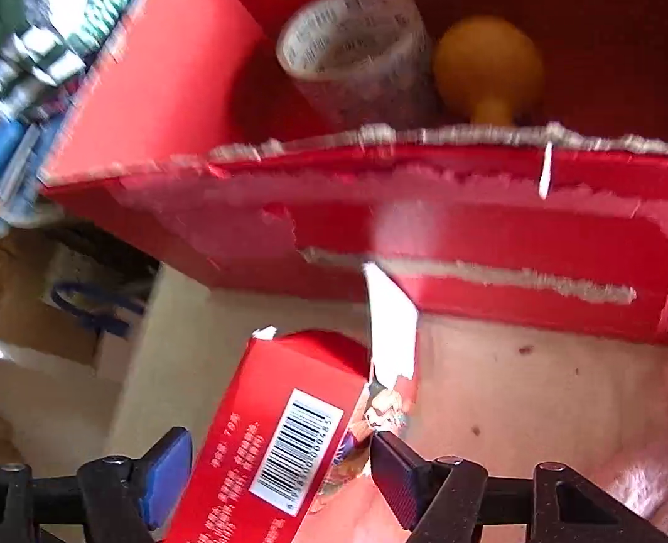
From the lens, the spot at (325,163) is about eleven centimetres away.
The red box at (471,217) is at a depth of eleven centimetres.
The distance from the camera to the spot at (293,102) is thirty centimetres.
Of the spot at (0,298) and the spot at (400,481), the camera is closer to the spot at (400,481).
